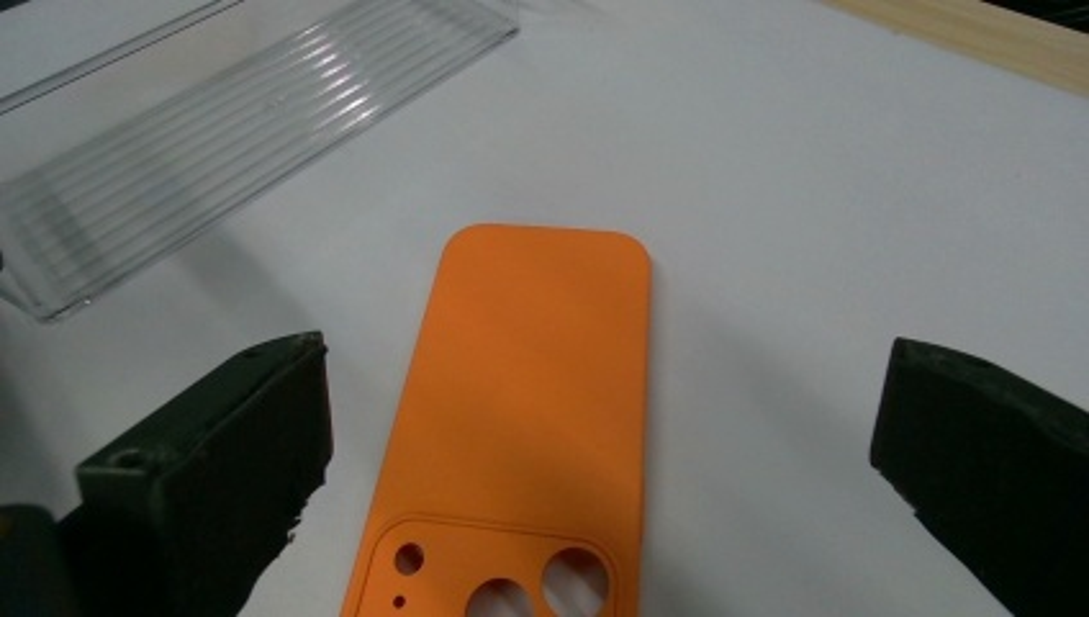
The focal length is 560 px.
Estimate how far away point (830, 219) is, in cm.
21.5
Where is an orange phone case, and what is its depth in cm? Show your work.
Pixel: (512, 469)
Endpoints: (395, 420), (642, 428)
Size in pixels = sqrt((642 - 395)^2 + (428 - 420)^2) = 247 px
Physical size ≈ 7.3 cm
Depth = focal length * physical size / size in pixels = 560 * 7.3 / 247 = 16.6 cm
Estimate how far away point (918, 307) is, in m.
0.192
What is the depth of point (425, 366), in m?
0.178
